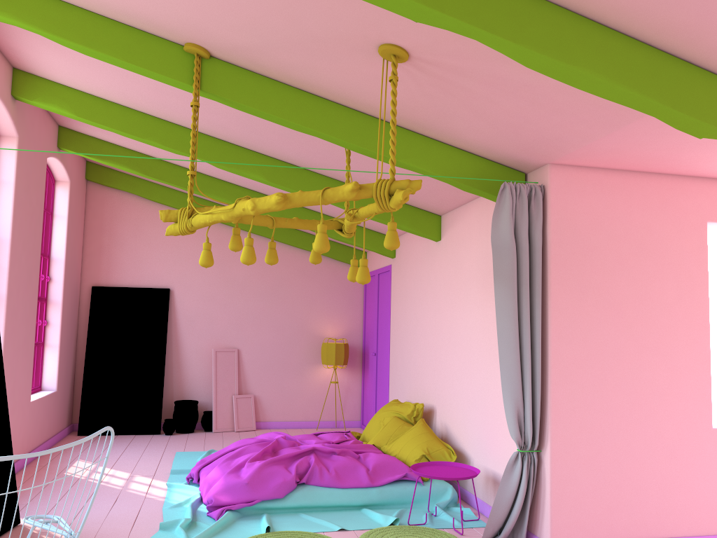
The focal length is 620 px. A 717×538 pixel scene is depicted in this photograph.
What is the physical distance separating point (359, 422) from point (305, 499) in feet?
15.9

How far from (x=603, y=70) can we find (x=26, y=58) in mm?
5192

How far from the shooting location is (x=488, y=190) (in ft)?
16.3

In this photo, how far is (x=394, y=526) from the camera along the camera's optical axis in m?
5.09

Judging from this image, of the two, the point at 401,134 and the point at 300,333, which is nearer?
the point at 401,134

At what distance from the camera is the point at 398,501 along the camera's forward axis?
225 inches

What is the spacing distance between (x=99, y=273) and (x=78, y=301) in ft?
1.72

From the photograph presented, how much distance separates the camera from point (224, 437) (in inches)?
360

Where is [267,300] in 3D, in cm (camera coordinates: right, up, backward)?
(-149, -39, -1017)

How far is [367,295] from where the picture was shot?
10.3 meters

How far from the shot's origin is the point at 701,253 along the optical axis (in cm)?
499

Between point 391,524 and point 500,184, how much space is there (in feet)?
9.76

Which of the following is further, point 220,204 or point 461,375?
point 220,204

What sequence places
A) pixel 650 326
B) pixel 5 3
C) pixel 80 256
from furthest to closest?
pixel 80 256
pixel 650 326
pixel 5 3

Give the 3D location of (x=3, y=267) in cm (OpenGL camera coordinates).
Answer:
(-359, 9, -627)

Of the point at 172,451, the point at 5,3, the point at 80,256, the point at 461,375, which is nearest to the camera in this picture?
the point at 5,3

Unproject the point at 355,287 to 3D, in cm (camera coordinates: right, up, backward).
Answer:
(-5, -19, -1051)

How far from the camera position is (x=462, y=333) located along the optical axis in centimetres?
627

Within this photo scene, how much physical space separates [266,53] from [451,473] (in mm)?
3661

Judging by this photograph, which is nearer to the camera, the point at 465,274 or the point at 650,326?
the point at 650,326

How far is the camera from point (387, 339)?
29.7ft

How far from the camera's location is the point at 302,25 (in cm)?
377

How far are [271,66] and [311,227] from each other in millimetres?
1211
